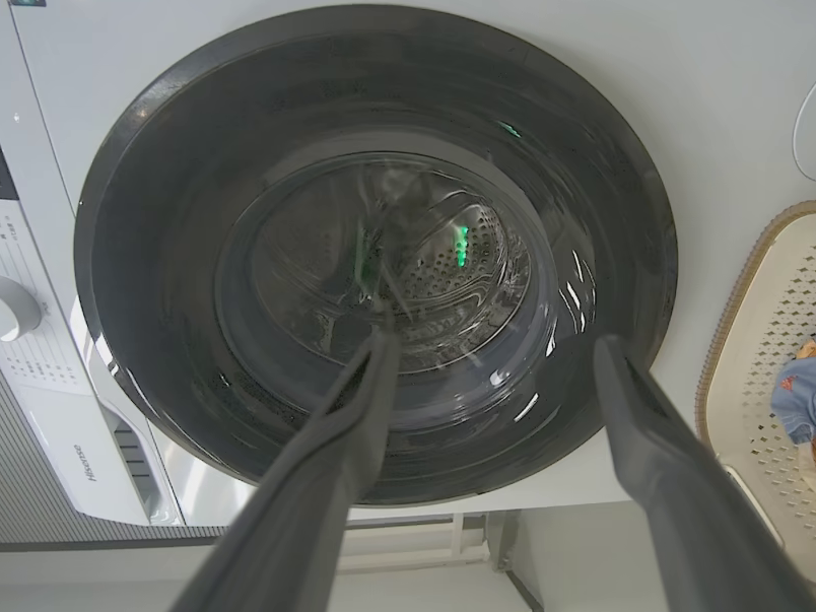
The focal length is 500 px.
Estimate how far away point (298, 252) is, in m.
0.430
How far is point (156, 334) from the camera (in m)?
0.388
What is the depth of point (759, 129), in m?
0.388
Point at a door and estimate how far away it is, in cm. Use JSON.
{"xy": [136, 206], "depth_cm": 32.6}
